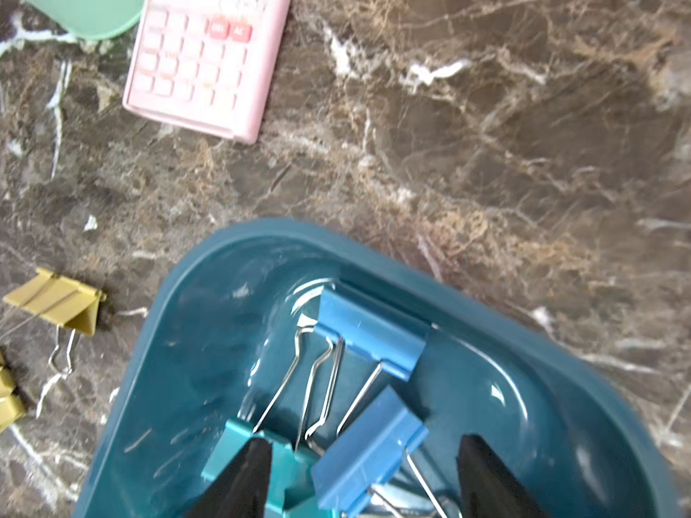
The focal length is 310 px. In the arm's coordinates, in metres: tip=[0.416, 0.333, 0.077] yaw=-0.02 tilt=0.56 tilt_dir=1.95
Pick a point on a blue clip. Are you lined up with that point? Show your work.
Blue clip: pixel (361, 461)
Spot straight below the gripper: (386, 401)
Gap right in the picture ≈ -0.010 m
Gap up in the picture ≈ -0.022 m
Picture right, in the arm's axes = (cos(yaw), sin(yaw)) = (cos(-0.02), sin(-0.02)) = (1.000, -0.020)
Picture up, in the arm's axes = (-sin(yaw), cos(yaw)) = (0.020, 1.000)
Move = gap right * picture right + gap up * picture up = -0.010 * (1.000, -0.020) + (-0.022) * (0.020, 1.000) = (-0.010, -0.022) m
New position = tip + move = (0.416, 0.333) + (-0.010, -0.022) = (0.406, 0.311) m
Distance to move = sqrt((-0.010)^2 + (-0.022)^2) = 0.024 m
Lined up (within 0.02 m)? 0.024 >= 0.02, so no
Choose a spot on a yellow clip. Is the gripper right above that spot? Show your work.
Yellow clip: pixel (55, 297)
Spot straight below the gripper: (386, 401)
Gap right in the picture ≈ -0.203 m
Gap up in the picture ≈ 0.042 m
Picture right, in the arm's axes = (cos(yaw), sin(yaw)) = (cos(-0.02), sin(-0.02)) = (1.000, -0.020)
Picture up, in the arm's axes = (-sin(yaw), cos(yaw)) = (0.020, 1.000)
Move = gap right * picture right + gap up * picture up = -0.203 * (1.000, -0.020) + 0.042 * (0.020, 1.000) = (-0.202, 0.046) m
New position = tip + move = (0.416, 0.333) + (-0.202, 0.046) = (0.214, 0.379) m
Distance to move = sqrt((-0.202)^2 + 0.046^2) = 0.207 m
Lined up (within 0.02 m)? 0.207 >= 0.02, so no
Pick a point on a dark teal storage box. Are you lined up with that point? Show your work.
Dark teal storage box: pixel (497, 384)
Spot straight below the gripper: (386, 401)
Gap right in the picture ≈ 0.049 m
Gap up in the picture ≈ 0.008 m
Picture right, in the arm's axes = (cos(yaw), sin(yaw)) = (cos(-0.02), sin(-0.02)) = (1.000, -0.020)
Picture up, in the arm's axes = (-sin(yaw), cos(yaw)) = (0.020, 1.000)
Move = gap right * picture right + gap up * picture up = 0.049 * (1.000, -0.020) + 0.008 * (0.020, 1.000) = (0.049, 0.007) m
New position = tip + move = (0.416, 0.333) + (0.049, 0.007) = (0.465, 0.340) m
Distance to move = sqrt(0.049^2 + 0.007^2) = 0.049 m
Lined up (within 0.02 m)? 0.049 >= 0.02, so no
